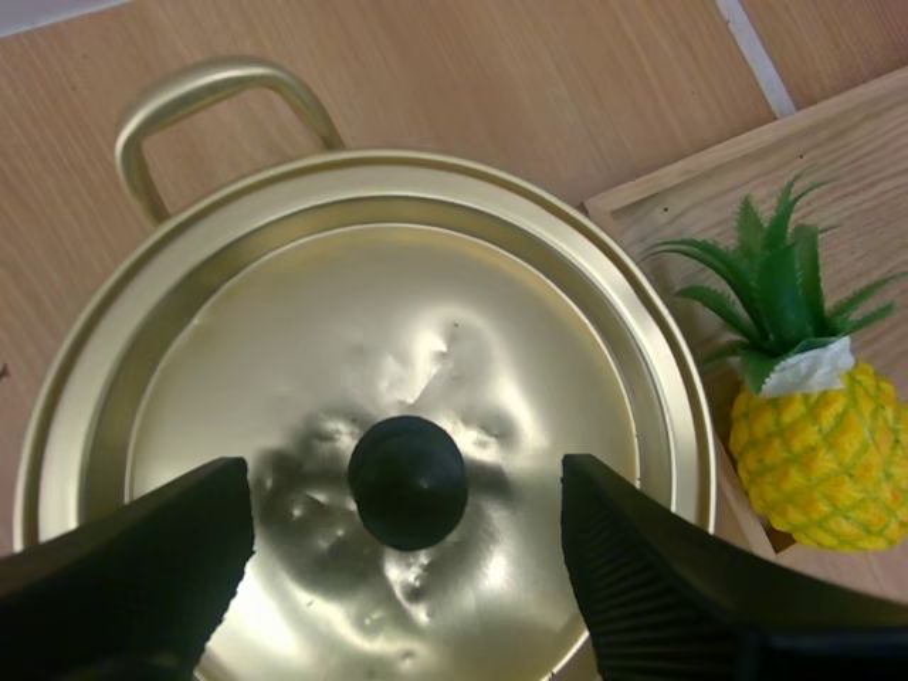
Width of the black knob please.
about 2.6 centimetres
The gold pot or the black knob: which one is nearer the camera?
the black knob
